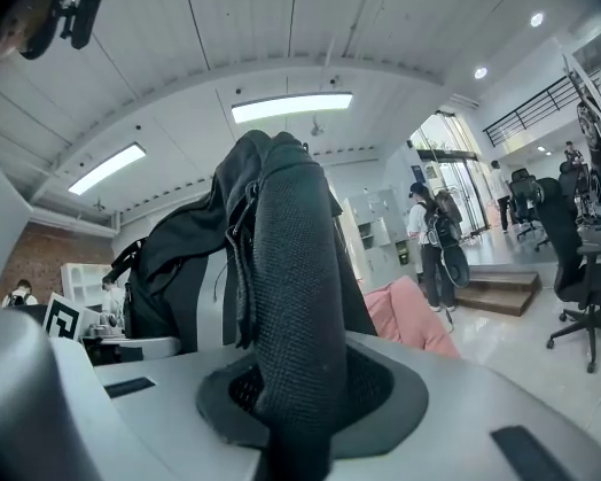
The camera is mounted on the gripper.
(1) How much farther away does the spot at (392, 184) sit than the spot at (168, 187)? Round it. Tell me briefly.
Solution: 63 centimeters farther.
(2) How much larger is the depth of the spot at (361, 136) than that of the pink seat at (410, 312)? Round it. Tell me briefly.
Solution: Close to 219 centimeters.
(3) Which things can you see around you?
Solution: Black fabric item, people, office chairs, ceiling lights, wooden steps, lockers, railing, pink item
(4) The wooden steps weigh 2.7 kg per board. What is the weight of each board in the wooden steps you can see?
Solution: Each board in the wooden steps weighs 2.7 kg.
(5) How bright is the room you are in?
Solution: Brightly lit
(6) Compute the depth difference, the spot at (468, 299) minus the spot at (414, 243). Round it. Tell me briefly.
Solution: Just about -119 centimeters.
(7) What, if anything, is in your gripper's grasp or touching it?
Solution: A black, textured fabric item with straps, which looks like a bag, is right up against my gripper.
